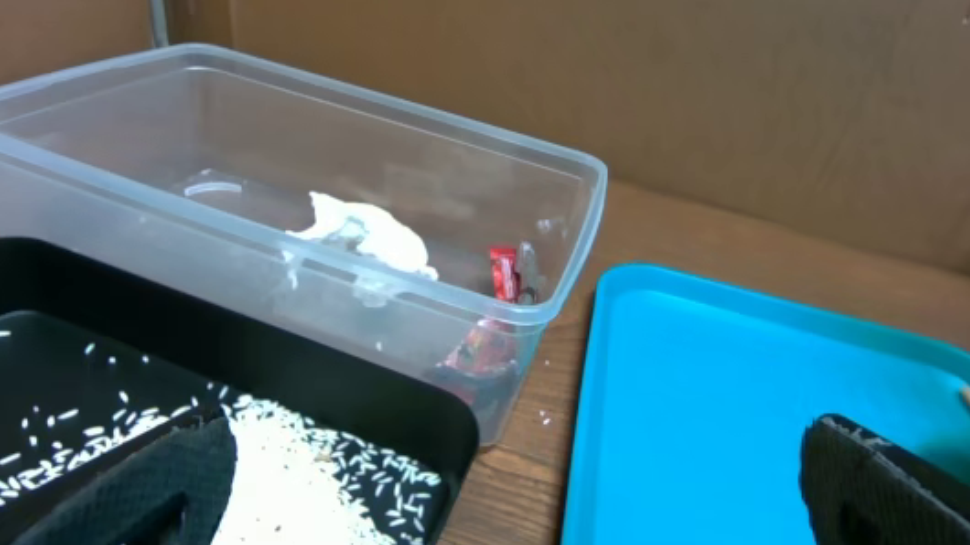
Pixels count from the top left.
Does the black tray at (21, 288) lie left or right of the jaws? Should be left.
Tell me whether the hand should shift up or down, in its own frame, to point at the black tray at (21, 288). Go down.
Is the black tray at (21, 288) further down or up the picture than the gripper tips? In the picture, the black tray at (21, 288) appears further up.
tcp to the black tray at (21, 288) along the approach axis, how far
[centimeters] Approx. 18.7 centimeters.
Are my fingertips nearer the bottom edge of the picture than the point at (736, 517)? No.
